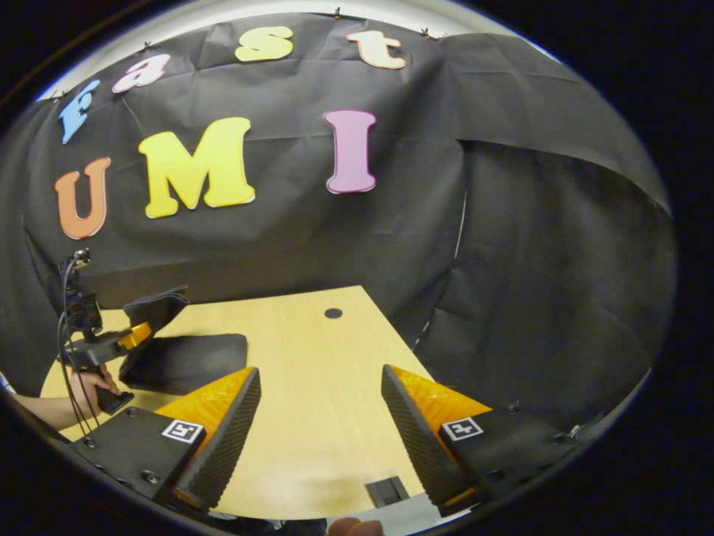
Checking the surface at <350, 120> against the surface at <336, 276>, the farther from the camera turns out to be the surface at <336, 276>.
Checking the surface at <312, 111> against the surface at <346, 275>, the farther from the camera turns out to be the surface at <346, 275>.
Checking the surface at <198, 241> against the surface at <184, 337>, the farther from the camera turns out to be the surface at <198, 241>.
